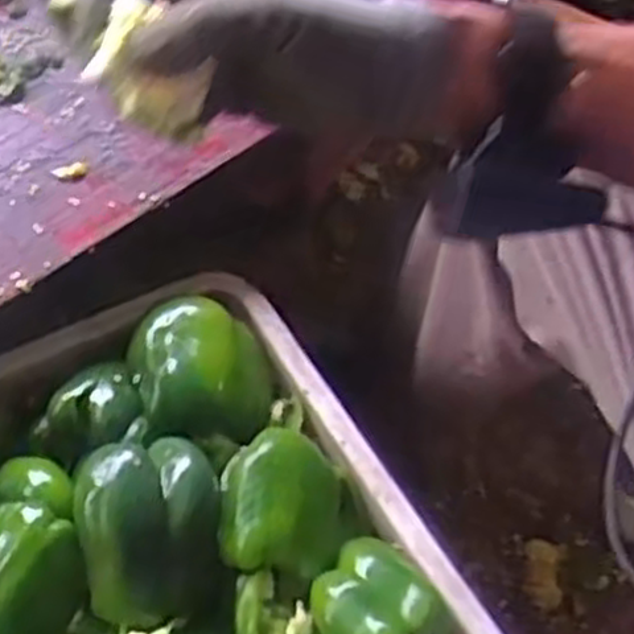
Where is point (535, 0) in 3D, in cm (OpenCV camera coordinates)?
(17.1, -25.2, 79.4)

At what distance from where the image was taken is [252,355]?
0.70 metres

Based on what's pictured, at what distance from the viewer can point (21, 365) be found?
0.68 meters

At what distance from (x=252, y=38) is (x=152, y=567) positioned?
33.5 centimetres

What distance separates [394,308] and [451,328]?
25.7 cm

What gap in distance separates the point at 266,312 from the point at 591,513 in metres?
0.45

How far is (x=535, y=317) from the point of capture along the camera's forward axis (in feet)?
2.10

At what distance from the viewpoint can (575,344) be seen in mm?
619

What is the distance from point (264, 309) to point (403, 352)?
0.960 feet

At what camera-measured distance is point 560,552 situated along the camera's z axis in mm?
957

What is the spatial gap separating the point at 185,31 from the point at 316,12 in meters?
0.06

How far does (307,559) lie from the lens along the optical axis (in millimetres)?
619

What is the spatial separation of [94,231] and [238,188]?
1.497 ft

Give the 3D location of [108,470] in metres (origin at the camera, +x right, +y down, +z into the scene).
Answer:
(-0.127, 0.093, 0.603)

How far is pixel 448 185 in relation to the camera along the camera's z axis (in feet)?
1.40

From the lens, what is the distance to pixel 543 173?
429 mm

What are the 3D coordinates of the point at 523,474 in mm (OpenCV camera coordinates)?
(194, 148, 1010)

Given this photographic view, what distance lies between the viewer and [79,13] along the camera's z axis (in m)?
0.41
